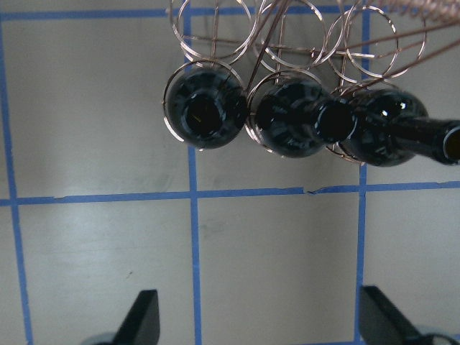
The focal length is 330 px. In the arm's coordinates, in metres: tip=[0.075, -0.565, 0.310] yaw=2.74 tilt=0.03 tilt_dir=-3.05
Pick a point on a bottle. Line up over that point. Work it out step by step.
Bottle: pixel (395, 131)
Where the gripper would land: (234, 197)
Error right in the picture ≈ 0.123 m
Error up in the picture ≈ 0.081 m
Picture right, in the arm's axes = (cos(yaw), sin(yaw)) = (cos(2.74), sin(2.74)) = (-0.920, 0.391)
Picture up, in the arm's axes = (-sin(yaw), cos(yaw)) = (-0.391, -0.920)
Move = error right · picture right + error up · picture up = 0.123 · (-0.920, 0.391) + 0.081 · (-0.391, -0.920) = (-0.145, -0.026) m
Goal = tip + move = (0.075, -0.565) + (-0.145, -0.026) = (-0.070, -0.591) m
Distance to move = √((-0.145)² + (-0.026)²) = 0.147 m
Already lined up (within 0.02 m)? 0.147 ≥ 0.02, so no
